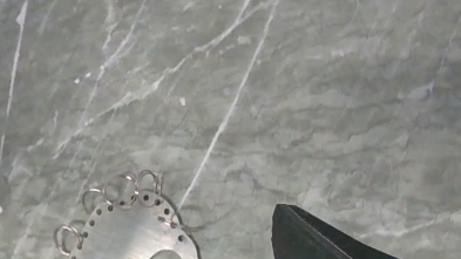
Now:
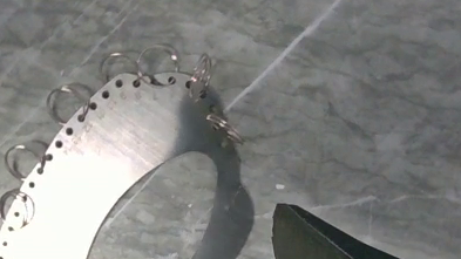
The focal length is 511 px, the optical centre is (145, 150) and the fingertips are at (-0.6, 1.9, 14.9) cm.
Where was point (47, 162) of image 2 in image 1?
out of view
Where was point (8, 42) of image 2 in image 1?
[27, 204]
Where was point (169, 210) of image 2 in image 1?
out of view
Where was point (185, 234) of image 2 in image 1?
out of view
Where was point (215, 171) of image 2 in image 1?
out of view
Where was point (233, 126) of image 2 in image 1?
[186, 220]
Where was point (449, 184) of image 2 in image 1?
[375, 220]
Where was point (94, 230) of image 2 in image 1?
out of view
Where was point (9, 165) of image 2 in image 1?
out of view
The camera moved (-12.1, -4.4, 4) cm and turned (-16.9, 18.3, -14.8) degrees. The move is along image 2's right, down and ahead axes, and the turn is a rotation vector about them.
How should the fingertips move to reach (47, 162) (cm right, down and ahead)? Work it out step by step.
Same point in image 1: out of view, so can't triangulate
Estimated depth ≈ 28.9 cm
Right of the camera = (x - centre x) * depth / focal length = (47 - 145) * 28.9 / 511 = -5.5 cm
Down from the camera = (y - centre y) * depth / focal length = (162 - 150) * 28.9 / 511 = 0.7 cm
Offset = (right, down, depth) - fingertips = (-5.5, 0.7, 28.9) - (-0.6, 1.9, 14.9) = (-4.9, -1.2, 14.0) cm
Between the fingers? no
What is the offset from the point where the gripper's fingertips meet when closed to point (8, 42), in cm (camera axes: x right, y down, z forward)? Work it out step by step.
Same point in image 1: (27, 204)
Lens distortion: small
Corrected for the turn = (27, 204) rotated by (16.9, -18.3, 14.8) degrees = (-161, -13)
Shift in x = -161 - 8 = -169 px
Pixels from centre = -161 - 145 = -306 px
Depth = (focal length * move right - pixels from centre * move ahead) / shift = (511 * (-12.1) - (-306) * 4) / (-169) = (-6183.1 - (-1224)) / (-169) = -4959.1 / (-169) = 29.3 cm
Right of the camera = (x - centre x) * depth / focal length = (8 - 145) * 29.3 / 511 = -7.9 cm
Down from the camera = (y - centre y) * depth / focal length = (42 - 150) * 29.3 / 511 = -6.2 cm
Offset = (right, down, depth) - fingertips = (-7.9, -6.2, 29.3) - (-0.6, 1.9, 14.9) = (-7.3, -8.1, 14.4) cm
Between the fingers? no
